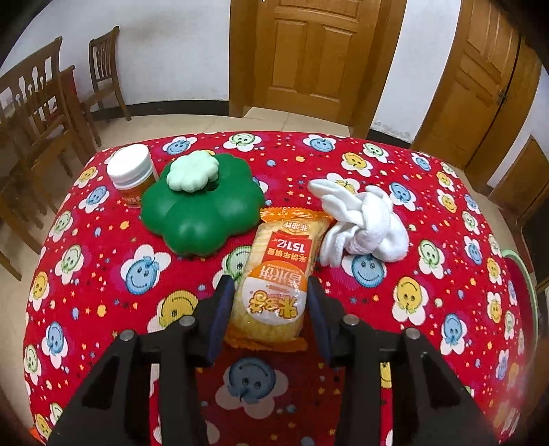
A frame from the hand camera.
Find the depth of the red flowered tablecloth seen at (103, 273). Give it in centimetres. 11.8
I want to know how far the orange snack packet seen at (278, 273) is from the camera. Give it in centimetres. 11.2
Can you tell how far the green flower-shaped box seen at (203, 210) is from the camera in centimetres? 13.1
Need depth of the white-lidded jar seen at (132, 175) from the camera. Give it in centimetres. 13.2
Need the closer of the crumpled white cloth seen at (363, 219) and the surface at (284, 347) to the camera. surface at (284, 347)
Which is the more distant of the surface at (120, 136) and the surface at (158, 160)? surface at (120, 136)
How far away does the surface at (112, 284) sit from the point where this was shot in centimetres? 11.5
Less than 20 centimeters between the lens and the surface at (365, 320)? Yes.
